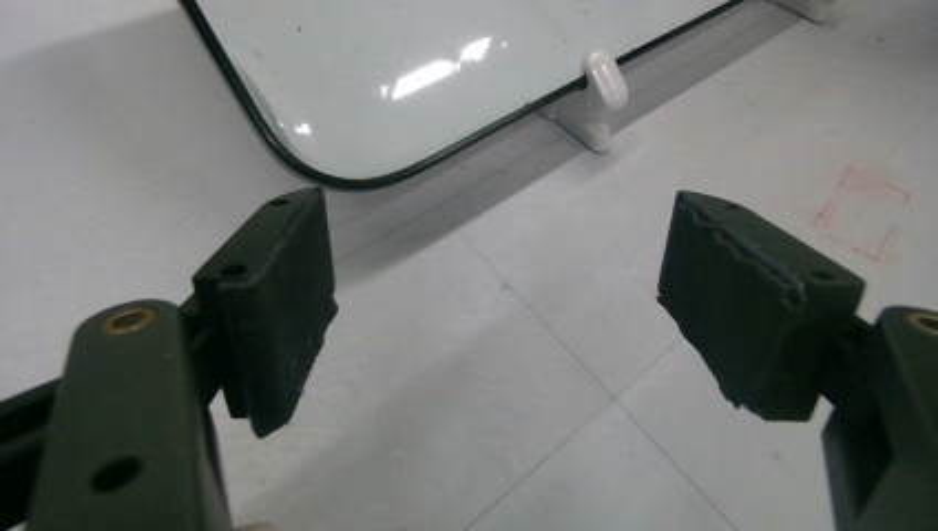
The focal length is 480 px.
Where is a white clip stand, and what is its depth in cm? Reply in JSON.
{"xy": [580, 111], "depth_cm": 19.1}
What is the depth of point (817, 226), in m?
0.183
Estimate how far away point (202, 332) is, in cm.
7.4
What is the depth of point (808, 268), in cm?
7.5
